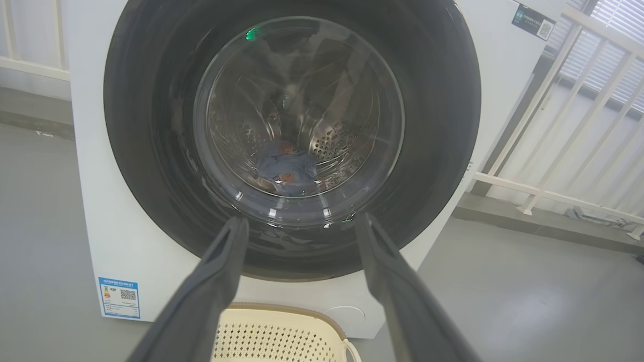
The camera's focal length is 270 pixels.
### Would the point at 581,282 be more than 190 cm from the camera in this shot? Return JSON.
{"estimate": false}

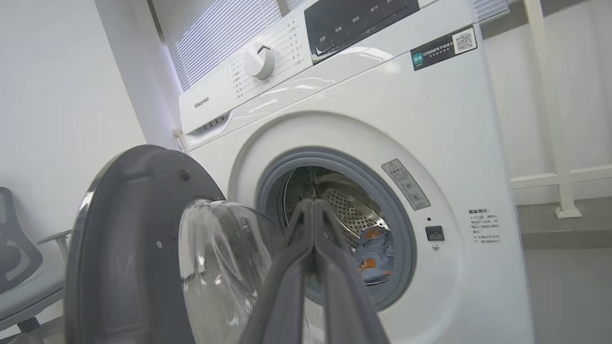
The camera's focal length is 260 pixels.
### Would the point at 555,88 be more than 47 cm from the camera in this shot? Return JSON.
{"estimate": true}

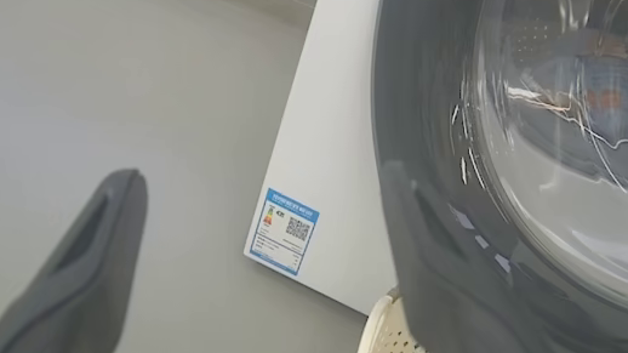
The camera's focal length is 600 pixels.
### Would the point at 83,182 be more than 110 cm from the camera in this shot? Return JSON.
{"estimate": false}

